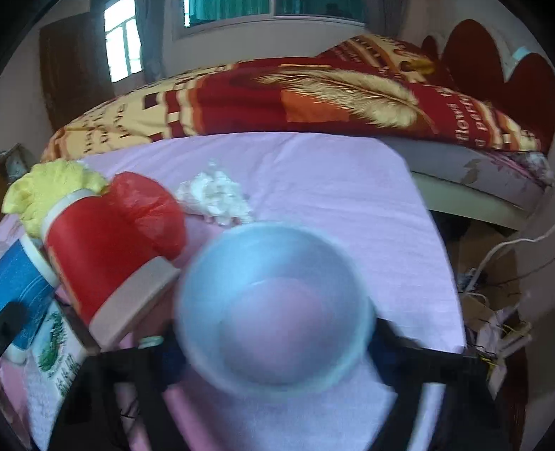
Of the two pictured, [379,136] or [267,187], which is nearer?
[267,187]

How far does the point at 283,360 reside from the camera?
106 mm

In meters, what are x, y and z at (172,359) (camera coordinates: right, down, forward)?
(-0.044, 0.054, 0.069)

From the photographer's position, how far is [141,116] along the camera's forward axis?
36.7 cm

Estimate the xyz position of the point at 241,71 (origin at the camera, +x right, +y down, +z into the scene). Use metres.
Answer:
(-0.083, -0.356, 0.402)

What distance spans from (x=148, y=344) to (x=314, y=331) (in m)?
0.091

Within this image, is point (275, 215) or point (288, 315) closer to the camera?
point (288, 315)

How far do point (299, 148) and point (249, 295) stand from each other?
0.716ft

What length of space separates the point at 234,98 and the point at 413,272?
1.228 feet

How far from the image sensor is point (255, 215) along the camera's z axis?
7.62 inches

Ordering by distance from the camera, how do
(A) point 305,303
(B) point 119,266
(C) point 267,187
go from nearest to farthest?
(B) point 119,266, (A) point 305,303, (C) point 267,187

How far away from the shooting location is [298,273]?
0.426ft

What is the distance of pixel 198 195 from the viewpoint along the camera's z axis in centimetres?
17.3

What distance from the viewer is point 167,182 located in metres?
0.248

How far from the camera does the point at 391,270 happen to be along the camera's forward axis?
0.473ft

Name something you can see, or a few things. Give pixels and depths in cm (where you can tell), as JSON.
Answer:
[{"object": "green carton", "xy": [57, 353]}, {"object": "small blue bowl", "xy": [273, 311], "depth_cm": 12.8}, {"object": "white tissue wad", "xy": [216, 198], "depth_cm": 17.5}, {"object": "red cup", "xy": [99, 254], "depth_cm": 7.9}]

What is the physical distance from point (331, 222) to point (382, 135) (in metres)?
0.261

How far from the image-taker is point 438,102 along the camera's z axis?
0.967ft
